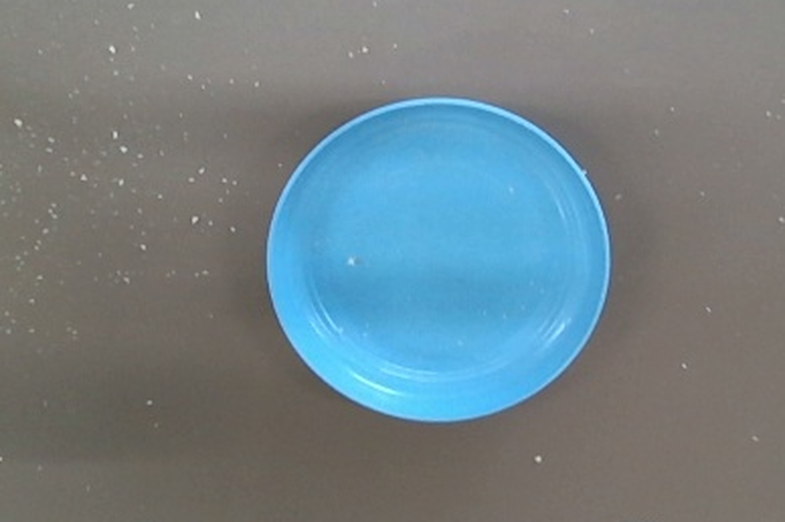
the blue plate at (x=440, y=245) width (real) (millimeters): 197
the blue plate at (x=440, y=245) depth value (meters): 0.47
